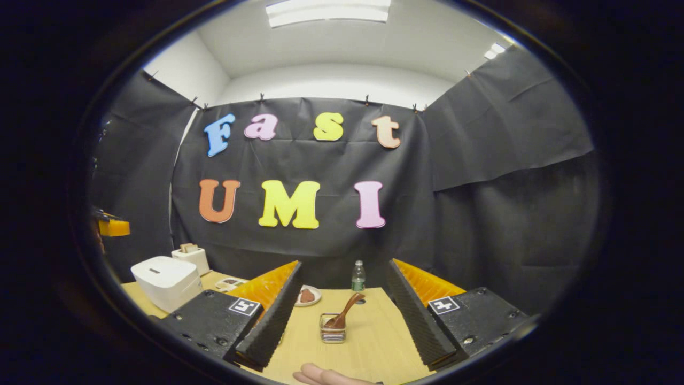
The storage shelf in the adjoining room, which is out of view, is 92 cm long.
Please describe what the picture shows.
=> A fisheye view shows a two-jawed gripper with black and orange fingers over a wooden table holding several items, in front of black curtains decorated with colourful letters.
Where along the depth axis is the spot at pixel (374, 316), counting from the camera? Use a full sentence.
=> The spot at pixel (374, 316) lies at roughly 52.0 cm from the camera.
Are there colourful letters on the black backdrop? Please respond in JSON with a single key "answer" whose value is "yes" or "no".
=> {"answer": "yes"}
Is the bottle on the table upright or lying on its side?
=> Upright
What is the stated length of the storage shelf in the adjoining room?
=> 92 cm
Farther one, the spot at pixel (283, 107) or the bottle seen at (358, 276)? Use a full sentence.
=> Between the spot at pixel (283, 107) and the bottle seen at (358, 276), the greater distance from the camera belongs to the spot at pixel (283, 107).
